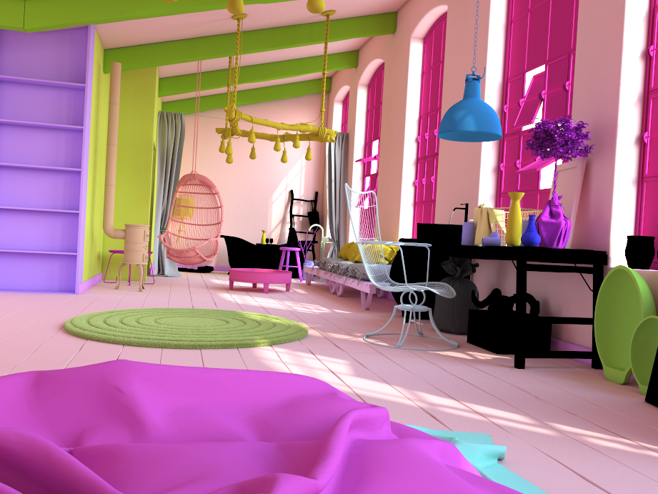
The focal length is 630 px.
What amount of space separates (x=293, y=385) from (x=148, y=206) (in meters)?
8.27

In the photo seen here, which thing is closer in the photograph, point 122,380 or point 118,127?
point 122,380

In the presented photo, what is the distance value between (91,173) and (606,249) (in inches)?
232

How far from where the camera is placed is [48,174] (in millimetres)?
7254

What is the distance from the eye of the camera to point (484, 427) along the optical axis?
9.12ft

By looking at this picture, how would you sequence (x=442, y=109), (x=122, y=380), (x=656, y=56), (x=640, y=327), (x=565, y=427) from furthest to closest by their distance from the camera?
(x=442, y=109)
(x=656, y=56)
(x=640, y=327)
(x=565, y=427)
(x=122, y=380)

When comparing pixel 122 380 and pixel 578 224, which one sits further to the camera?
pixel 578 224

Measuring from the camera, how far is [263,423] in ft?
4.67

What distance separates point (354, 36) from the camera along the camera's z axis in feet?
29.9

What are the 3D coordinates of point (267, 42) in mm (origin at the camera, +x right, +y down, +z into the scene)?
(-847, -2819, 8769)

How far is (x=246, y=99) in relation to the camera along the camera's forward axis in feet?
41.8

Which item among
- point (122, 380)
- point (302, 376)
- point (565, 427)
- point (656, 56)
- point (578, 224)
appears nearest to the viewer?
point (122, 380)

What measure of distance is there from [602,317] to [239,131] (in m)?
5.91

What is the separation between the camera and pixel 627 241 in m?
4.22

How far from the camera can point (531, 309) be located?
4997mm

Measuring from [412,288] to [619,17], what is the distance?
2407 millimetres

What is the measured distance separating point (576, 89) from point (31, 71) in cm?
579

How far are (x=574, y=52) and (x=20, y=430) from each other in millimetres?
5313

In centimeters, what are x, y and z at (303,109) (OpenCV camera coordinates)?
(-52, -287, 1319)

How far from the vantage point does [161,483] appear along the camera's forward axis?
977 mm

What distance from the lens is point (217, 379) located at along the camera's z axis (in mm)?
1468

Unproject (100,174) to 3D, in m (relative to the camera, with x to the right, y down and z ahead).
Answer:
(-3.07, -0.98, 8.57)

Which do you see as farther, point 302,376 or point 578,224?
point 578,224
